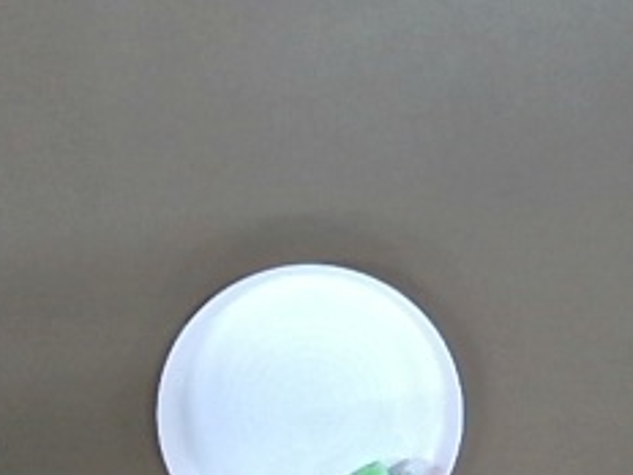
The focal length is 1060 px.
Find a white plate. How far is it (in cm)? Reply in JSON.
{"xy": [309, 375], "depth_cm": 64.6}
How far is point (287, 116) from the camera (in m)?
0.640
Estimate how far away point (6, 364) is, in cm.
64.9
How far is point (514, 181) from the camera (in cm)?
64.3
